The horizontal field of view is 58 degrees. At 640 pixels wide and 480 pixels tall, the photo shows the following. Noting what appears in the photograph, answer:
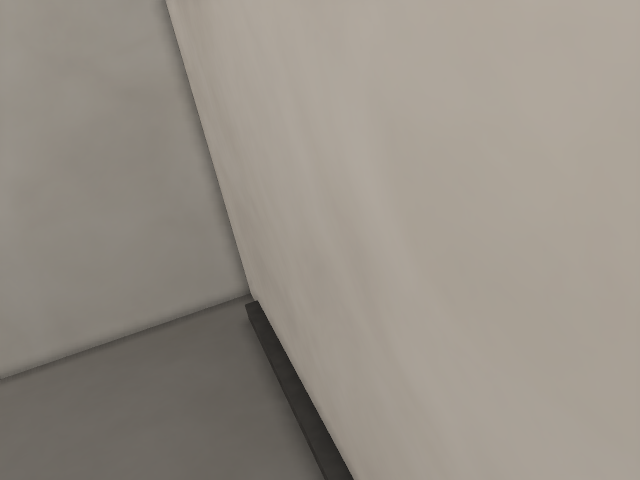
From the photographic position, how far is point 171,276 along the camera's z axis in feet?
5.67

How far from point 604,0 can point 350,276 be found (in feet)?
1.41

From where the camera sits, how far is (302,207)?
71.0cm

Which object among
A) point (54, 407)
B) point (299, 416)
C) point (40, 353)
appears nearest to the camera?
point (299, 416)

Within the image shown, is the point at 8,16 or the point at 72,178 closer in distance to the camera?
the point at 8,16

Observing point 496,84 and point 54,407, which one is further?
point 54,407

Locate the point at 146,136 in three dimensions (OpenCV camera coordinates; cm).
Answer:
(-47.0, -28.0, 157.5)

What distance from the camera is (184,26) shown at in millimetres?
1269

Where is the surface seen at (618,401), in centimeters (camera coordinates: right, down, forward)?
(12.5, 6.8, 24.3)

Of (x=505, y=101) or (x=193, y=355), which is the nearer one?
(x=505, y=101)

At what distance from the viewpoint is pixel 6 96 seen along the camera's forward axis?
1438 mm

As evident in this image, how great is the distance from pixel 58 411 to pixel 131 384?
184 mm

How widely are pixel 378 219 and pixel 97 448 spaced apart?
1.11 metres

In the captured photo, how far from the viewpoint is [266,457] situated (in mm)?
1170

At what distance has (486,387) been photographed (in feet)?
1.20

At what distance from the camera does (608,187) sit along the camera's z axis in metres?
0.21

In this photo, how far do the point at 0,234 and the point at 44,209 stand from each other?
129mm

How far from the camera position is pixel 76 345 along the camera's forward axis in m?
1.70

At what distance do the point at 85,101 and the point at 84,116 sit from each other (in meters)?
0.04

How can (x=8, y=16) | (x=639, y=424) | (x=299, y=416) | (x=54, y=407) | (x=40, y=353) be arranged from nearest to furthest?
(x=639, y=424)
(x=299, y=416)
(x=8, y=16)
(x=54, y=407)
(x=40, y=353)

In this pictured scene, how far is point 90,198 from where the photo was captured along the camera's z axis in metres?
1.58

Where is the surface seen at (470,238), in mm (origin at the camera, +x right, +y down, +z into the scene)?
(83, -1, 322)

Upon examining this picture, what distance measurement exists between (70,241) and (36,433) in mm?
504
